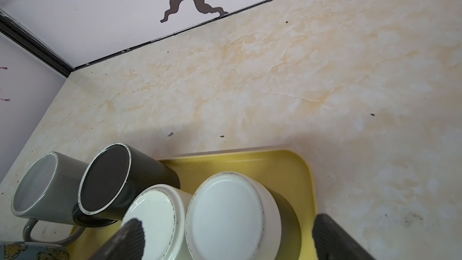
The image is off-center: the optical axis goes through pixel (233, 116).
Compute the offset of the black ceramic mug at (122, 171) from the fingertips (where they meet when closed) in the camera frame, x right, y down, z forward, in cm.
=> -11.9, 1.5, 13.7
